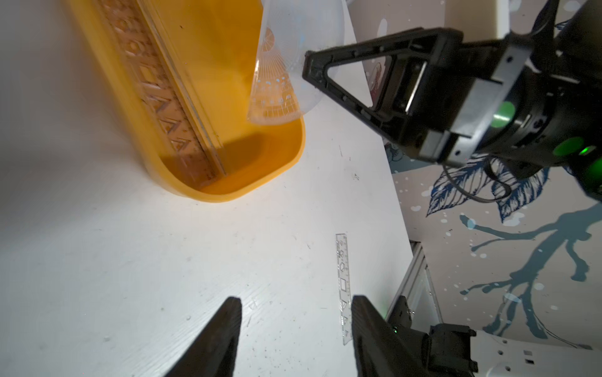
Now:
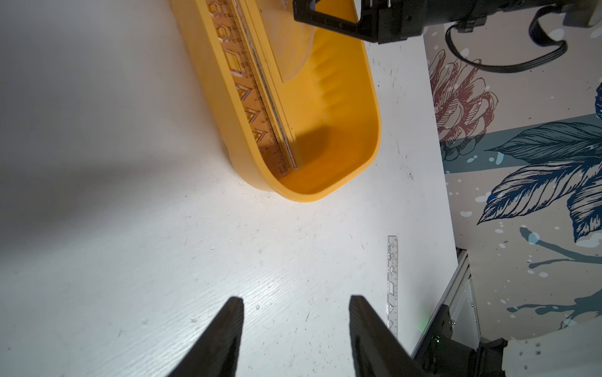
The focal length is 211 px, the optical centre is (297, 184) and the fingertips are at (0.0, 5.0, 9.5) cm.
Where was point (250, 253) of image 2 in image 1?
[177, 262]
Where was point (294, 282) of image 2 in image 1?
[231, 288]
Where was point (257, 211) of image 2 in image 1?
[184, 219]
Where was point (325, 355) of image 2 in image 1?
[272, 359]
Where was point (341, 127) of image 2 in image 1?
[272, 132]
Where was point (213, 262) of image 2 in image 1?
[131, 275]
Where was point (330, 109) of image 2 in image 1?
[260, 117]
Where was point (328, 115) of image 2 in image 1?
[260, 122]
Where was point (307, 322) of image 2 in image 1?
[249, 328]
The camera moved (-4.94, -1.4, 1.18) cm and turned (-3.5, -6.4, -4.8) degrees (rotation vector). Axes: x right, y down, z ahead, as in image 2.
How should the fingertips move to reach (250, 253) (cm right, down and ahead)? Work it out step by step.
In image 1: (177, 262)
Lens distortion: small
Corrected for the turn = (177, 262) rotated by (3.5, 6.4, 4.8) degrees = (203, 235)
Parallax in x = 203 - 250 = -47 px
Pixels from centre = 203 - 297 = -94 px
Depth = (focal length * move right - pixels from centre * move ahead) / parallax = (211 * (-4.94) - (-94) * 1.18) / (-47) = (-1042.34 - (-110.92)) / (-47) = -931.42 / (-47) = 19.8 cm
Right of the camera: about -4.4 cm
Down from the camera: about 6.1 cm
From the fingertips = (right, down, depth) - fingertips = (-4.4, 6.1, 19.8) - (0.0, 5.0, 9.5) = (-4.4, 1.1, 10.3) cm
If I closed now, would that point be between the fingertips? no
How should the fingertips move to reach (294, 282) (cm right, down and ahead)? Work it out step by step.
In image 1: (231, 288)
Lens distortion: small
Corrected for the turn = (231, 288) rotated by (3.5, 6.4, 4.8) degrees = (250, 265)
Parallax in x = 250 - 294 = -44 px
Pixels from centre = 250 - 297 = -47 px
Depth = (focal length * move right - pixels from centre * move ahead) / parallax = (211 * (-4.94) - (-47) * 1.18) / (-44) = (-1042.34 - (-55.46)) / (-44) = -986.88 / (-44) = 22.4 cm
Right of the camera: about -0.3 cm
Down from the camera: about 9.8 cm
From the fingertips = (right, down, depth) - fingertips = (-0.3, 9.8, 22.4) - (0.0, 5.0, 9.5) = (-0.3, 4.8, 12.9) cm
If I closed now, would that point be between the fingertips? no
